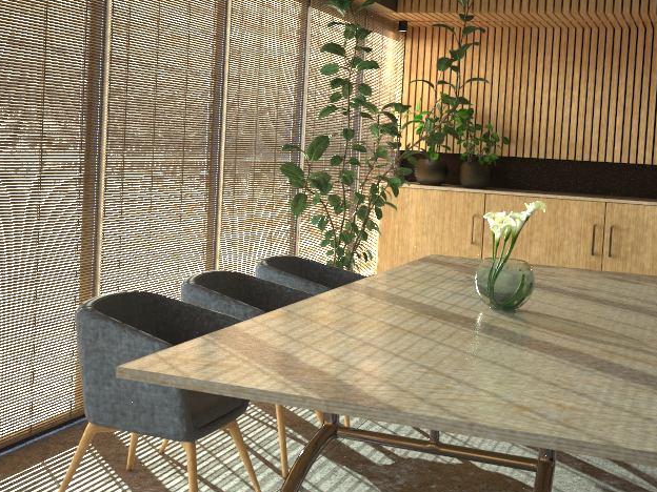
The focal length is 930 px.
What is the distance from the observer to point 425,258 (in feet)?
21.4

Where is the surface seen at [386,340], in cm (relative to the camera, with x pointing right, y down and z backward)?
(23, 38, -377)

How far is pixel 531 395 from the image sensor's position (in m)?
3.04

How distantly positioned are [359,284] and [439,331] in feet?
4.06

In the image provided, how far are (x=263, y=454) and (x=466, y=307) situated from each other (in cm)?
141

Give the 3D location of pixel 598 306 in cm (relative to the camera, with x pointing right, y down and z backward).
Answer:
(140, 31, -486)

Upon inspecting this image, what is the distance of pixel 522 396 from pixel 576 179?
7.65 m

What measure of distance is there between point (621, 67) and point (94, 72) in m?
6.39

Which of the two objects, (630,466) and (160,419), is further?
(630,466)

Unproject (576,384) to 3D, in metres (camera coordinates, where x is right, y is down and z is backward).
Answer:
(0.85, 0.47, -3.22)

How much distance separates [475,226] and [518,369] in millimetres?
6626

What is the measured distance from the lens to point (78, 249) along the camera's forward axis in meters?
5.35

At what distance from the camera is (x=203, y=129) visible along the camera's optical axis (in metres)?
6.53

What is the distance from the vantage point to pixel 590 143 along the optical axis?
9994 millimetres

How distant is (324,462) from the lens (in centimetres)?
506

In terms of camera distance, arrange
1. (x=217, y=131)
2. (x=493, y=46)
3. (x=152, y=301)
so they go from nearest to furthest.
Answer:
1. (x=152, y=301)
2. (x=217, y=131)
3. (x=493, y=46)

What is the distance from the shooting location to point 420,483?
15.8 ft

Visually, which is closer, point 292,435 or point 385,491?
point 385,491

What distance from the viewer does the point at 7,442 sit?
16.3 feet

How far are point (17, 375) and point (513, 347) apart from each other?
8.78ft

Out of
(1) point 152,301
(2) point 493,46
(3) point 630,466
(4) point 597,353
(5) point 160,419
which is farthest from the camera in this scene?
(2) point 493,46

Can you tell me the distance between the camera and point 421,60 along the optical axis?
417 inches

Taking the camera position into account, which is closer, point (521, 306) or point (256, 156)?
point (521, 306)
